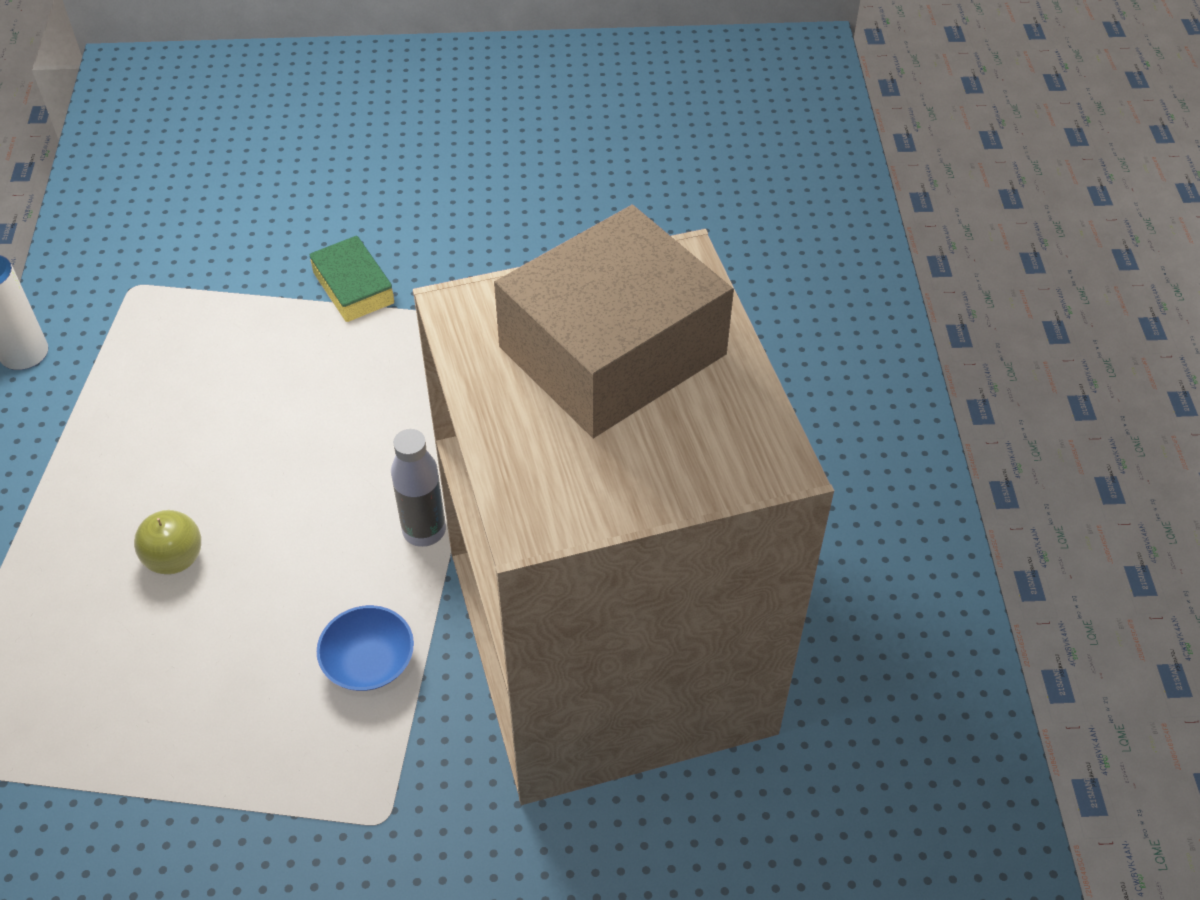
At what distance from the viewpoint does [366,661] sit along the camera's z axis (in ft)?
4.38

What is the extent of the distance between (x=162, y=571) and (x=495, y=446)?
1.672ft

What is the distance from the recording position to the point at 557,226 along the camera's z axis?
67.23 inches

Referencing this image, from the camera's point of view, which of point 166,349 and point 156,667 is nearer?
point 156,667

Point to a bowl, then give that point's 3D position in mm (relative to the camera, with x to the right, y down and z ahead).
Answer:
(365, 647), at (-223, 188, 1345)

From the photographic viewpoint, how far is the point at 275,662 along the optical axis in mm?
1339

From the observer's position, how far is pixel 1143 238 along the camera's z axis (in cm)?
267.1

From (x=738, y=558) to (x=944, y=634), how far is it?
416mm

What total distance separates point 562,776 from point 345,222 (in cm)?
78.8

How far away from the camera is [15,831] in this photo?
1.24 meters

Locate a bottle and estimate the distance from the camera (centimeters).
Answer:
(417, 490), 134.5 centimeters

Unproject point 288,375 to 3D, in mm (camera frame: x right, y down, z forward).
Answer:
(-344, -82, 1559)

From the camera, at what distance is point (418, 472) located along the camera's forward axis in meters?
1.33

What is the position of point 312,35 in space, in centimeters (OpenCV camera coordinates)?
(-39.4, -56.8, 193.5)

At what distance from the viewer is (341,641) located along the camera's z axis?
134.2cm

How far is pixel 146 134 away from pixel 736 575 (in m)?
1.14

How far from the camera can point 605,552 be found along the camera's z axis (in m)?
0.97

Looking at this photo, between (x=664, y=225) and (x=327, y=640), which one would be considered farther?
(x=664, y=225)

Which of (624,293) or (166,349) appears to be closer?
(624,293)
